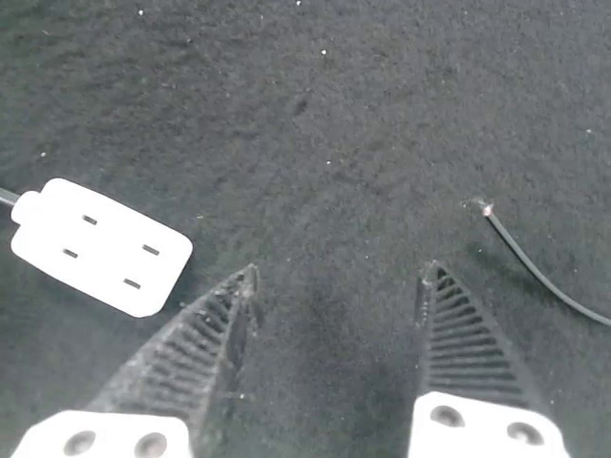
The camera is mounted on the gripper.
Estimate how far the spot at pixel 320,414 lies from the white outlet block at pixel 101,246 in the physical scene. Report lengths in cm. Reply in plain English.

The 3D distance between the white outlet block at pixel 101,246 and the spot at pixel 320,414 comes to 9.6 cm.

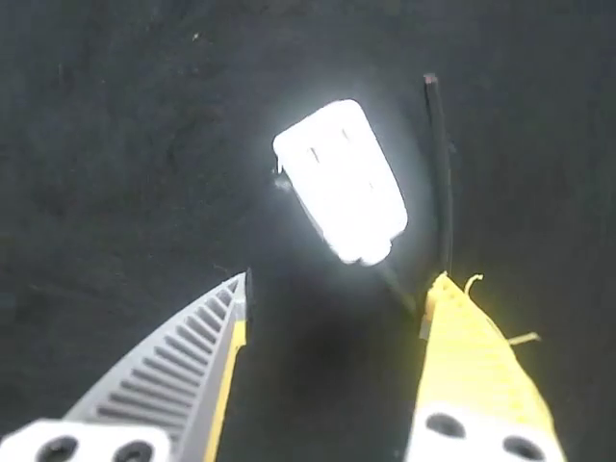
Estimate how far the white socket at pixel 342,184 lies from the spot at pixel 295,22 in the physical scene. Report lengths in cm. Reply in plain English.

The 3D distance between the spot at pixel 295,22 and the white socket at pixel 342,184 comes to 5.6 cm.

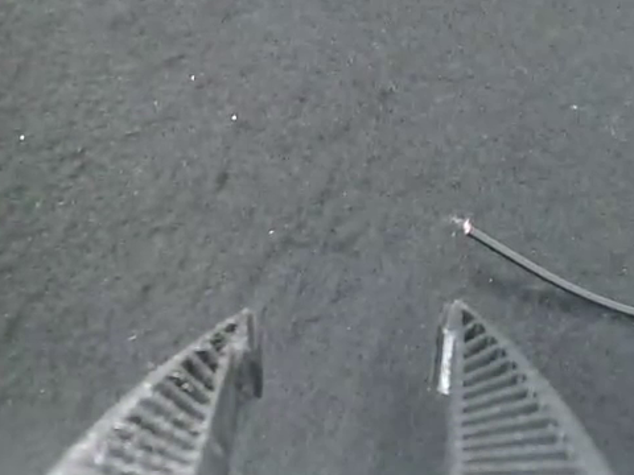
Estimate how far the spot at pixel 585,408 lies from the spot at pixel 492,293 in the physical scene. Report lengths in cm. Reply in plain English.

The 3D distance between the spot at pixel 492,293 and the spot at pixel 585,408 comes to 4.2 cm.

